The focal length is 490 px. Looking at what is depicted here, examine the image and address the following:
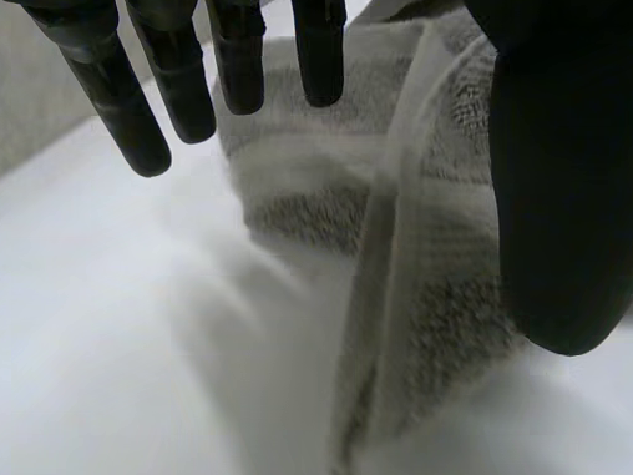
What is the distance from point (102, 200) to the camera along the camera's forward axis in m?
0.413

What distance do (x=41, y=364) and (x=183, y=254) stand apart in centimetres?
10.5

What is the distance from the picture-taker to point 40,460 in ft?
0.800

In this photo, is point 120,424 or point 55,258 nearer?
point 120,424

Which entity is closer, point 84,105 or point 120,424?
point 120,424

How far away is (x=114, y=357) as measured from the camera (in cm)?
27.8

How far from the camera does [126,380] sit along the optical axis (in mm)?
265

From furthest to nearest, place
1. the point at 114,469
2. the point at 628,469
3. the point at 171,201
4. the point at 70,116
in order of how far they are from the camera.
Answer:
the point at 70,116, the point at 171,201, the point at 114,469, the point at 628,469

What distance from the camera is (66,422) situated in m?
0.256

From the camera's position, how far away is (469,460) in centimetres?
19.1

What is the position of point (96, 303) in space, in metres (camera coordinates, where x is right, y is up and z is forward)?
(-0.140, -0.042, 0.314)

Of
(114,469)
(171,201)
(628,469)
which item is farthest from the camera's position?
(171,201)

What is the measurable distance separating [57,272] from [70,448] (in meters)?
0.155

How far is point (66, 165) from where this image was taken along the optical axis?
51.8 centimetres

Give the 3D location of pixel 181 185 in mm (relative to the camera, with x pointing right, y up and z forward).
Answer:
(-103, 40, 378)

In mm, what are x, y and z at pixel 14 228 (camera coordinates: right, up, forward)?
(-274, 8, 451)

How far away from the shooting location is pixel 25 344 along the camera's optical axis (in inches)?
12.19

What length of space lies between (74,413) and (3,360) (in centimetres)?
8.4

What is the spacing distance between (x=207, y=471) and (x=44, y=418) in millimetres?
106

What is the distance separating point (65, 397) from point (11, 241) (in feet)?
0.735

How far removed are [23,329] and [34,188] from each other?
0.767 feet

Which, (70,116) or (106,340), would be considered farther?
(70,116)

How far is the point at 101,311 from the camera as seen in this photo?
30.8 centimetres
